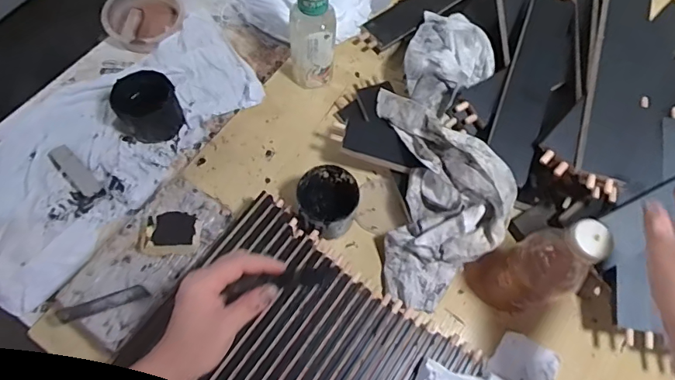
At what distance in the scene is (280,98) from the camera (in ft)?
2.374

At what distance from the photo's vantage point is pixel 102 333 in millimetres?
516

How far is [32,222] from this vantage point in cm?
62.6

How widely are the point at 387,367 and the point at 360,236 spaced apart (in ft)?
0.600

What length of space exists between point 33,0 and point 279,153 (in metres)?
1.247

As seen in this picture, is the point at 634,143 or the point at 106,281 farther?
the point at 634,143

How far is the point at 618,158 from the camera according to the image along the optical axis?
636 mm

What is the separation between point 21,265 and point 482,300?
605 millimetres

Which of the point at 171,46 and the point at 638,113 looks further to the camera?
the point at 171,46

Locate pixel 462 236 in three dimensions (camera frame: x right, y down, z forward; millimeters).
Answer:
(150, 56, 561)

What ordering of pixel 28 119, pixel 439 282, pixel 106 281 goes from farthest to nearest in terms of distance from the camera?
1. pixel 28 119
2. pixel 439 282
3. pixel 106 281

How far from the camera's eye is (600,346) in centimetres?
61.1

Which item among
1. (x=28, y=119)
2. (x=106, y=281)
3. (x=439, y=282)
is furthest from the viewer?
(x=28, y=119)

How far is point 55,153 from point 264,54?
0.345 meters

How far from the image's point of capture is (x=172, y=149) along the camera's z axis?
0.694 m

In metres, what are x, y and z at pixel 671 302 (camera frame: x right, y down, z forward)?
(0.255, 0.086, 0.358)

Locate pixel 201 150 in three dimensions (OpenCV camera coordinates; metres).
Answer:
(-0.203, -0.058, 0.696)

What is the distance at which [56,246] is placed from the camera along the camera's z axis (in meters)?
0.617

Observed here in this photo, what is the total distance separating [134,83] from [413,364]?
52.9cm

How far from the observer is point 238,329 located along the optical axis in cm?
40.1

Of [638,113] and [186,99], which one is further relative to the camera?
[186,99]

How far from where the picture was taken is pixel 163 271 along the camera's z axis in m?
0.541

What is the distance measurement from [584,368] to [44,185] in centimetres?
76.4
